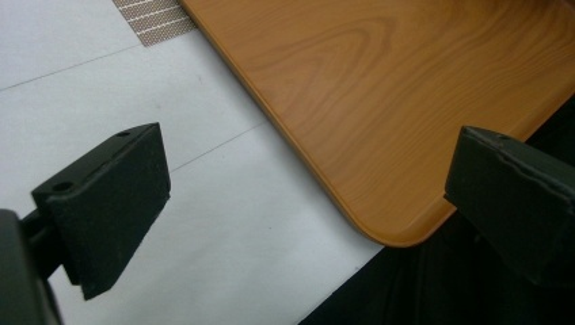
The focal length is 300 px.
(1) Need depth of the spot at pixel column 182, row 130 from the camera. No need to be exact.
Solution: 7 inches
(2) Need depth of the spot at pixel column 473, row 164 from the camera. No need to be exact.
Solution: 3 inches
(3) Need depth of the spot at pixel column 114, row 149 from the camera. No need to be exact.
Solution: 3 inches
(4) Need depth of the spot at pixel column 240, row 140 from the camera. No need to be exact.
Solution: 7 inches
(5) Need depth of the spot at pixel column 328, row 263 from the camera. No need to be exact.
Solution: 6 inches
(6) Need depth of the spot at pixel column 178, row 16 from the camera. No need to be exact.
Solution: 8 inches
